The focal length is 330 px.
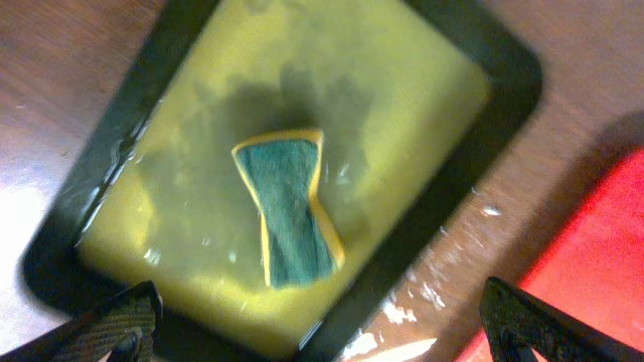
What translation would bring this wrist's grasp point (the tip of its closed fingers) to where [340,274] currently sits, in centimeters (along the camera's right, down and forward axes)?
(1.4, 3.2, 14.0)

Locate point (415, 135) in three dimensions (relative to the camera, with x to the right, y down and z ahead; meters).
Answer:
(0.061, -0.031, 0.215)

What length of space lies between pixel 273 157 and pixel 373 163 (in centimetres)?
7.2

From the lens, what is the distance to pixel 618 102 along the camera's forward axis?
0.744 ft

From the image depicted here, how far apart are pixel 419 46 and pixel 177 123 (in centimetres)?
15.7

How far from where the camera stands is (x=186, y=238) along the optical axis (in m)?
0.218

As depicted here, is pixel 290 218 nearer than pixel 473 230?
Yes

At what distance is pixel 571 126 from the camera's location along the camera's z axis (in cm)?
22.8

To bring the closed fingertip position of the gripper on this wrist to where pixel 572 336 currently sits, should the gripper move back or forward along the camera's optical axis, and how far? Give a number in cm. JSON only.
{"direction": "back", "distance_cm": 3.1}

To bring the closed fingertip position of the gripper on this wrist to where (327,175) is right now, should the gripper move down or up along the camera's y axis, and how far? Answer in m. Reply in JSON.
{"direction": "up", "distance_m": 0.038}

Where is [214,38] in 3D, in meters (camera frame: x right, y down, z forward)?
(-0.063, -0.084, 0.191)

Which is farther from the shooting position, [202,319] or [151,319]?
[202,319]

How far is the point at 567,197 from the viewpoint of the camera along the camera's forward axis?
241 millimetres

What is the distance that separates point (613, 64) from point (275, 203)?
0.245m

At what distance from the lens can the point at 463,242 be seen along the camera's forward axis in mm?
242

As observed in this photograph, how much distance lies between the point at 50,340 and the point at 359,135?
18.0 cm

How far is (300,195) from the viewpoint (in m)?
0.190

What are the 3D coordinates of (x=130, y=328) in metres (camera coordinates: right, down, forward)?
(-0.047, 0.036, 0.080)

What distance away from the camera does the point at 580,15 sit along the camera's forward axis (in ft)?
0.689

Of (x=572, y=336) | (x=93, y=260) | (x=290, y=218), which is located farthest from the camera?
(x=93, y=260)

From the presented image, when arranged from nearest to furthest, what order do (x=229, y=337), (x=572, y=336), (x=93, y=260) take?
(x=572, y=336) < (x=93, y=260) < (x=229, y=337)

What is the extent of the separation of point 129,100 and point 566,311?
34.6 cm

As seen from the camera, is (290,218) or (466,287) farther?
(466,287)

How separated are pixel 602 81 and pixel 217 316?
315 millimetres

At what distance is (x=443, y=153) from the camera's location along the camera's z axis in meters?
0.220

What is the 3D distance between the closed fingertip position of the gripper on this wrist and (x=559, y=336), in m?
0.057

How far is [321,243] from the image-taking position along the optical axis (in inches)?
7.85
